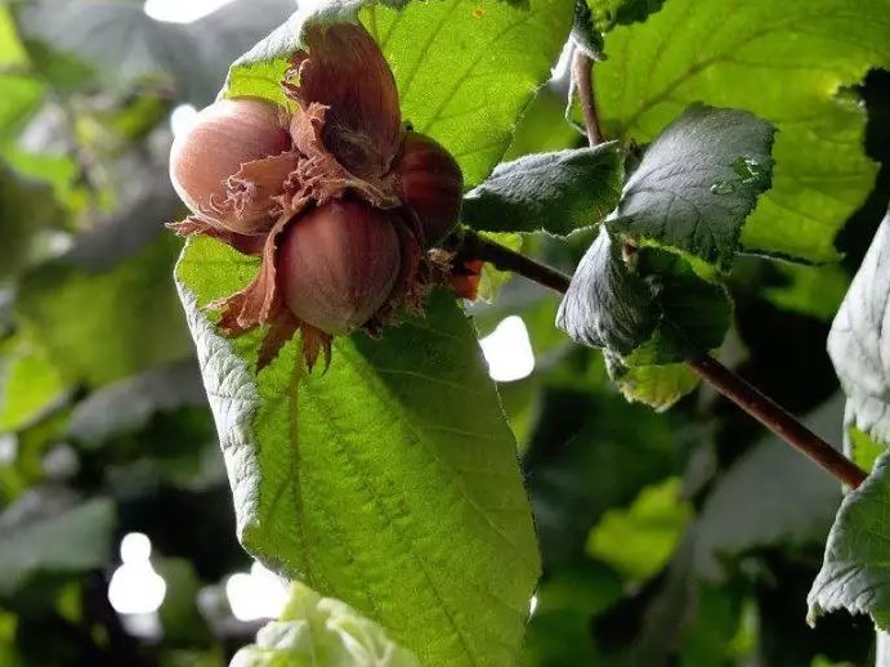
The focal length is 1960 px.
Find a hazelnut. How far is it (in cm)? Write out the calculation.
Location: (235, 162)
Endpoints: (214, 224), (253, 97)
Size in pixels = √((253 - 214)² + (224 - 97)²) = 133 px
Real size ≈ 1.7 cm
Depth = focal length · real size / size in pixels = 1960 · 1.7 / 133 = 25.1 cm
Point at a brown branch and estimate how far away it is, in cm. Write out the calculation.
Location: (697, 366)
Endpoints: (464, 236), (864, 474)
Size in pixels = √((864 - 464)² + (474 - 236)²) = 465 px
Real size ≈ 6.7 cm
Depth = focal length · real size / size in pixels = 1960 · 6.7 / 465 = 28.2 cm
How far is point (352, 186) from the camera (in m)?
0.251
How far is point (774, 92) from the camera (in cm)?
30.8
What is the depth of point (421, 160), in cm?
26.1
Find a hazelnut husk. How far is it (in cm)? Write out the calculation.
Location: (322, 198)
Endpoints: (305, 32), (330, 354)
Size in pixels = √((330 - 305)² + (354 - 32)²) = 323 px
Real size ≈ 4.2 cm
Depth = focal length · real size / size in pixels = 1960 · 4.2 / 323 = 25.5 cm
